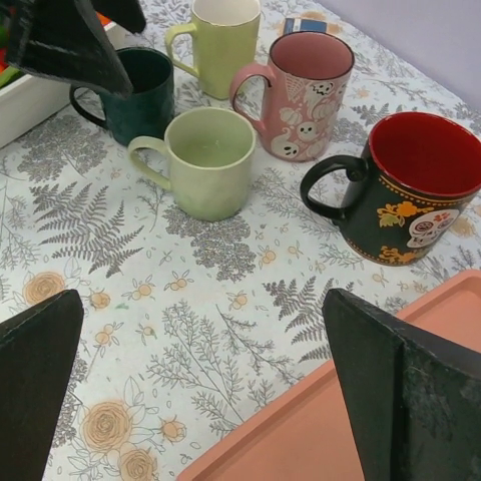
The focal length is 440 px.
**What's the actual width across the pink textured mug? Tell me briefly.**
Around 11.5 centimeters across.

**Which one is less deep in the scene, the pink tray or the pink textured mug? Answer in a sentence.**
The pink tray is in front.

